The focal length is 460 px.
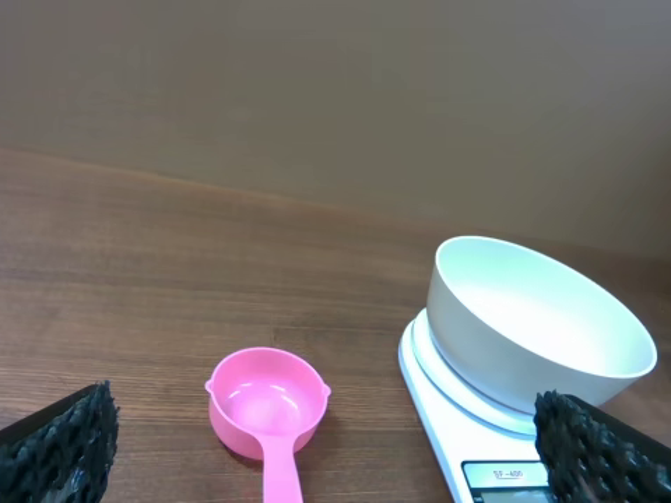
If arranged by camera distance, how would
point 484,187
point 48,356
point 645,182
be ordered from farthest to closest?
1. point 645,182
2. point 484,187
3. point 48,356

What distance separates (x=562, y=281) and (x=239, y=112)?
40.9cm

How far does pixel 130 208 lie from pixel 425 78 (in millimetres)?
390

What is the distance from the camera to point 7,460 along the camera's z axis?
6.4 cm

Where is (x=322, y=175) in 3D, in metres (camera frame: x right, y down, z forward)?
(-0.018, -0.105, 0.626)

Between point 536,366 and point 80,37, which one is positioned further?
point 80,37

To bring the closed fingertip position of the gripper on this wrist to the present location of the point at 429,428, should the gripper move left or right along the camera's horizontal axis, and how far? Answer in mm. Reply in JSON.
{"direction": "right", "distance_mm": 66}

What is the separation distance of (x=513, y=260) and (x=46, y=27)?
0.532 metres

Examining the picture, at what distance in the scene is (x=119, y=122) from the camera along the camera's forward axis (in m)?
0.539

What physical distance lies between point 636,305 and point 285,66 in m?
0.579

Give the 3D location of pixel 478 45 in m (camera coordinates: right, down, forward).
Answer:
(0.181, -0.260, 0.569)

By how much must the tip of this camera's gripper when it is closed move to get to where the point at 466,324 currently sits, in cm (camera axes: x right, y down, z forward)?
(8.8, 1.5, 20.8)

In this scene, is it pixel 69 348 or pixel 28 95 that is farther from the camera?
pixel 28 95

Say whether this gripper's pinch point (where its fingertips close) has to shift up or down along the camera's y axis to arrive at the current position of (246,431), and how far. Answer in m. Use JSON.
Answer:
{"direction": "down", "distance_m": 0.066}

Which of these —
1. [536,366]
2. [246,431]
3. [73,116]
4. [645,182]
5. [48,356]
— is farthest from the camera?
[645,182]

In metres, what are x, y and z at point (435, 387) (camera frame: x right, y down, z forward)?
(0.075, 0.102, 0.339)

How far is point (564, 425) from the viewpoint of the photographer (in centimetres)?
9.2

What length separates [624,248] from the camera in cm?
81.1

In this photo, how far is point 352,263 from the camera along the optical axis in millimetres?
518

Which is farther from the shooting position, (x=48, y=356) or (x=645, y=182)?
(x=645, y=182)

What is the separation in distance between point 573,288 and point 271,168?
1.276ft

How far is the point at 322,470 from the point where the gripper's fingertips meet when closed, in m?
0.214

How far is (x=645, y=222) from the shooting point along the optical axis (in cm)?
78.9

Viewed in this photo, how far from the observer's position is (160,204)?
20.18 inches

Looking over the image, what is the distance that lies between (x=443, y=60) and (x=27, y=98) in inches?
19.43

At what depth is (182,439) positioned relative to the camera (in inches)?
10.80

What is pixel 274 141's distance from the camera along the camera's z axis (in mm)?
588
